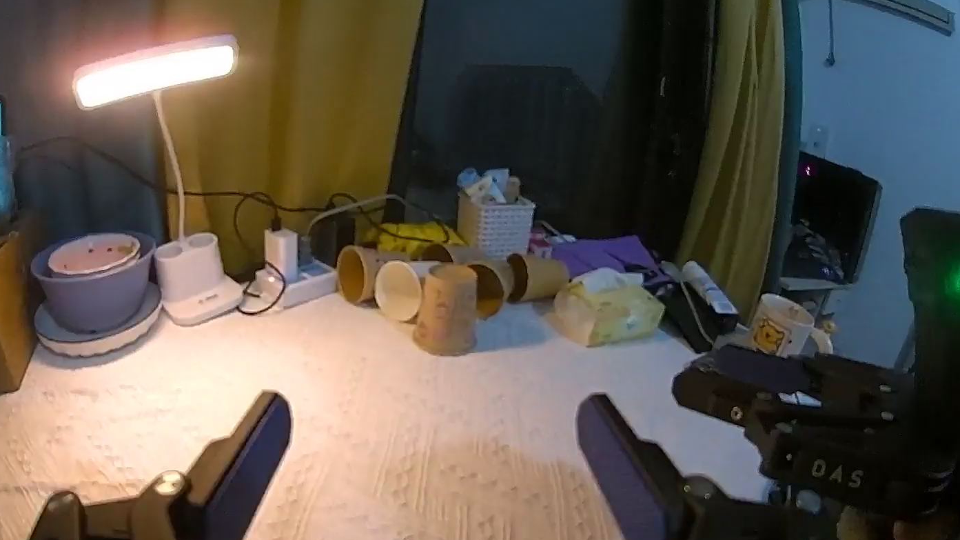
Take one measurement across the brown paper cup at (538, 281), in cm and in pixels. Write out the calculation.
True span ≈ 5.4 cm
Edges: (538, 257), (539, 299)
Span in pixels = √((539 − 538)² + (299 − 257)²) = 42 px
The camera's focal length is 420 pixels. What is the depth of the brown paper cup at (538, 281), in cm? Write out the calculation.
Depth = focal length × true span / span in pixels = 420 × 5.4 / 42 = 54.0 cm
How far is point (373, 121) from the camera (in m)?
0.520
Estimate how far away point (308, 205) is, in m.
0.519
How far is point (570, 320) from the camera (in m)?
0.499
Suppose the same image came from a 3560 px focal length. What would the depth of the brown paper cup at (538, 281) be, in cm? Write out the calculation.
Depth = focal length × true span / span in pixels = 3560 × 5.4 / 42 = 457.7 cm
